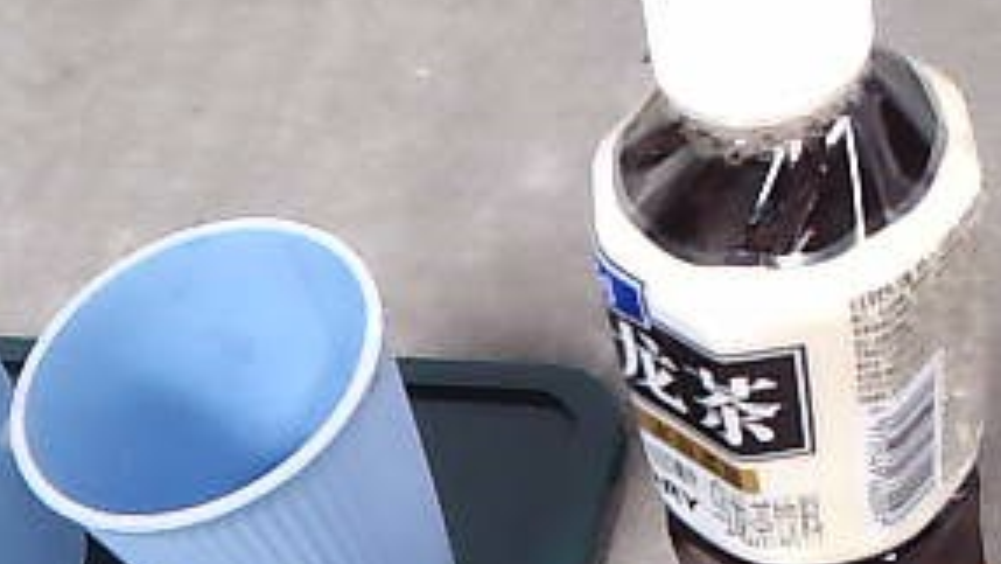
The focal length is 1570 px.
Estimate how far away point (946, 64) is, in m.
0.48
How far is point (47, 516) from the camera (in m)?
0.42
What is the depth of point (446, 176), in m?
0.51
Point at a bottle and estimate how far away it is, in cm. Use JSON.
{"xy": [789, 194], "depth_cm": 22.6}
